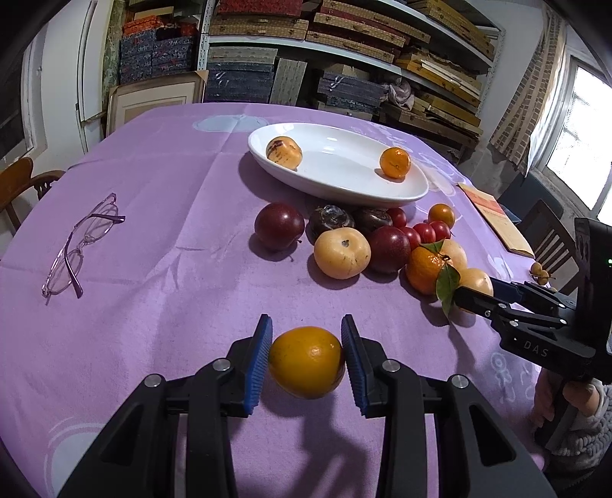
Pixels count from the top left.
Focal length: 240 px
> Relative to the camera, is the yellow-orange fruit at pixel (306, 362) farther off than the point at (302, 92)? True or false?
False
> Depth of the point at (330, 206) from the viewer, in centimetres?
22.3
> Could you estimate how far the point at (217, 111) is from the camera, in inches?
19.7
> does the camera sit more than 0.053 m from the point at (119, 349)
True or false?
True
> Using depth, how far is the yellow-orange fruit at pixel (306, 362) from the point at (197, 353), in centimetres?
7.9
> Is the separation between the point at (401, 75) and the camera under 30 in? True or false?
False
